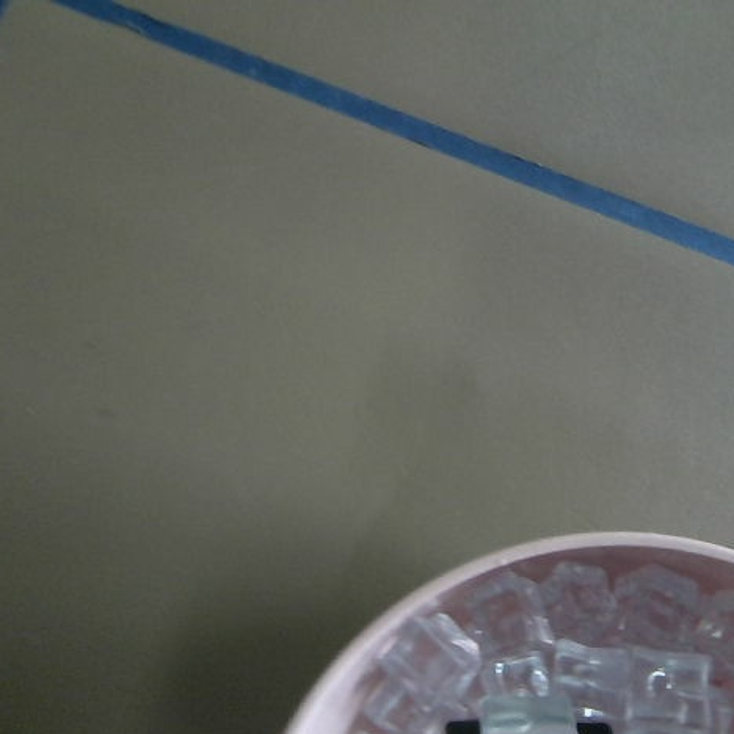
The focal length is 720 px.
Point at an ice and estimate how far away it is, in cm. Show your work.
Location: (581, 604)
Edges: (567, 562), (591, 643)
Span in pixels = sqrt((591 - 567)^2 + (643 - 562)^2) = 84 px
True span ≈ 2.7 cm
Distance from the camera = focal length * true span / span in pixels = 720 * 2.7 / 84 = 23.1 cm
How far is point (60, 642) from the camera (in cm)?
28.5
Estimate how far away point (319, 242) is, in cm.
30.0
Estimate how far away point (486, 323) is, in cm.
29.8
